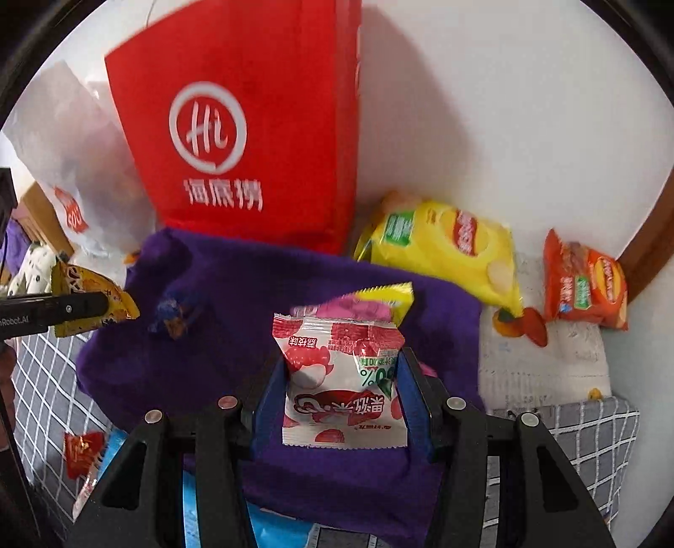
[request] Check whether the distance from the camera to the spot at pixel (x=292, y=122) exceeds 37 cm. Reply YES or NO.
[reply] NO.
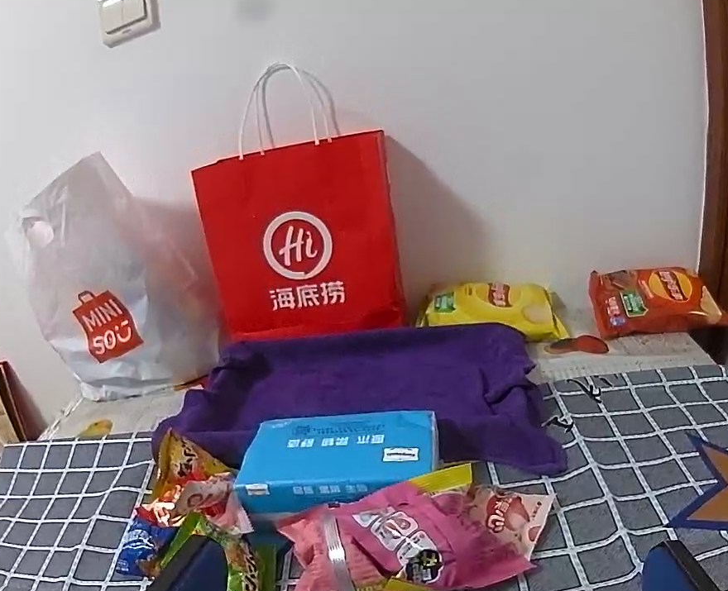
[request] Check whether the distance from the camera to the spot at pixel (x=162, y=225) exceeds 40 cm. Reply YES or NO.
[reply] YES.
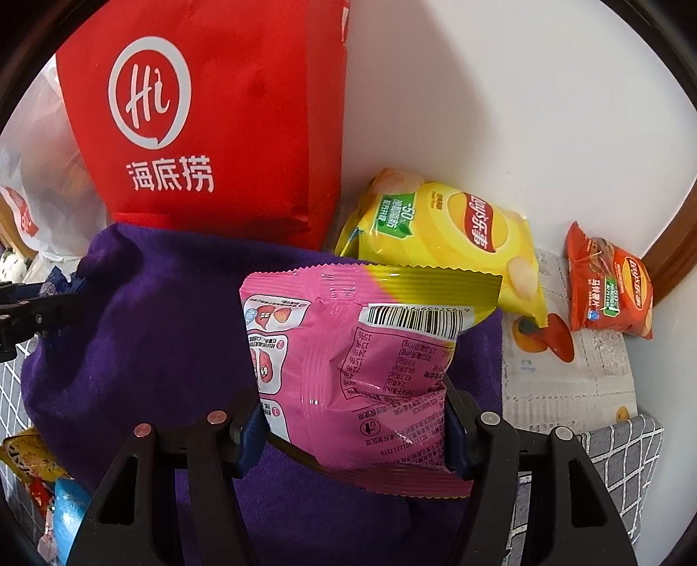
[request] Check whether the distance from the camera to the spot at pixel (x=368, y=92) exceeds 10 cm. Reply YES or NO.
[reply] YES.
